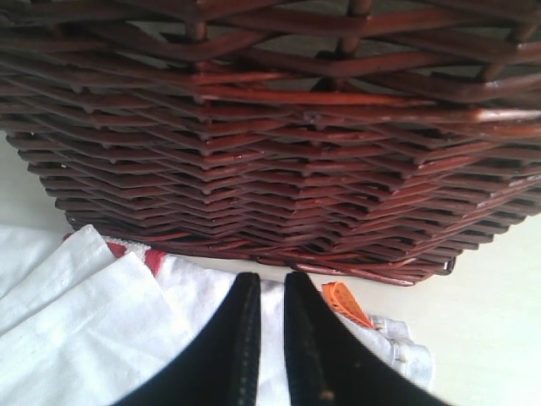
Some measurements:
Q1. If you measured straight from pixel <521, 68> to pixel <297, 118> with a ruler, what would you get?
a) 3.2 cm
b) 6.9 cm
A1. b

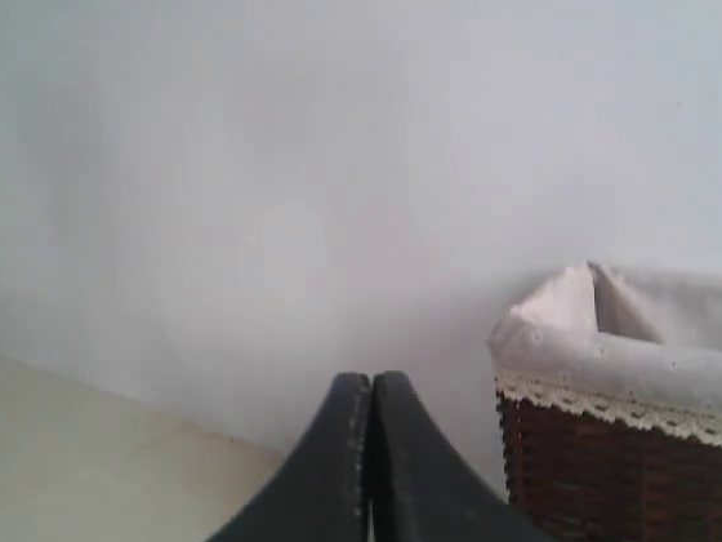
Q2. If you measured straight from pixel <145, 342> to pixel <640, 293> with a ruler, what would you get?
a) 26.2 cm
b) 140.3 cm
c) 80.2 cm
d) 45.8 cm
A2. c

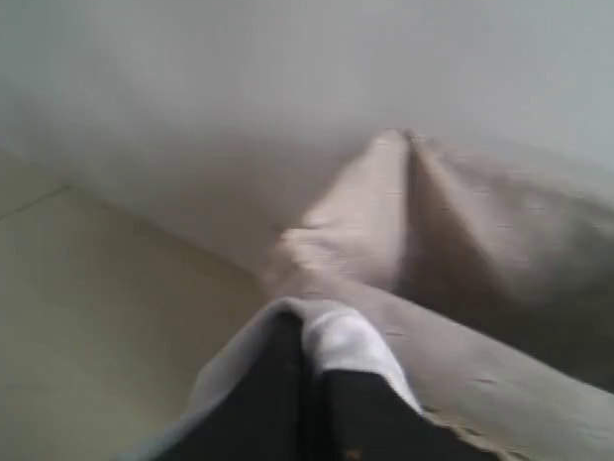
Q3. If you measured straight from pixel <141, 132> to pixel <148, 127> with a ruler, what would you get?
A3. 2.0 cm

